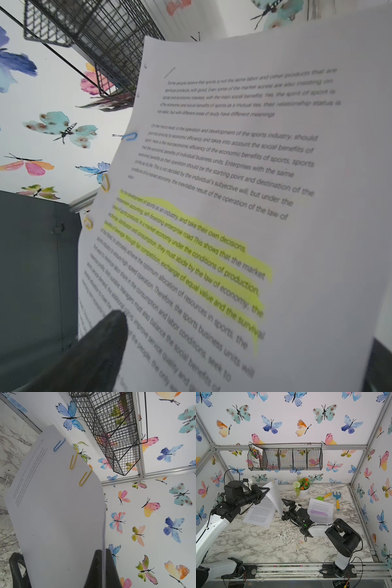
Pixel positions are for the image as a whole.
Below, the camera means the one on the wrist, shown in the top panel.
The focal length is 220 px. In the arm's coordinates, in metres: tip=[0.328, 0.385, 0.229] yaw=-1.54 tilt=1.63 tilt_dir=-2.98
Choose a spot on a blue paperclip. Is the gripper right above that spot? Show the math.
Blue paperclip: pixel (129, 136)
Spot straight below the gripper: (222, 319)
Gap right in the image ≈ -0.059 m
Gap up in the image ≈ -0.129 m (measured parallel to the ground, though from here the point appears above the landing spot)
Image right, in the arm's axes = (cos(yaw), sin(yaw)) = (cos(-1.54), sin(-1.54)) = (0.031, -1.000)
Image up, in the arm's axes = (-sin(yaw), cos(yaw)) = (1.000, 0.031)
Move = gap right × image right + gap up × image up = -0.059 × (0.031, -1.000) + (-0.129) × (1.000, 0.031) = (-0.131, 0.055) m
Goal = tip + move = (0.328, 0.385) + (-0.131, 0.055) = (0.197, 0.440) m
Length of the move = √((-0.131)² + 0.055²) = 0.142 m
Lined up (within 0.02 m)? 0.142 ≥ 0.02, so no
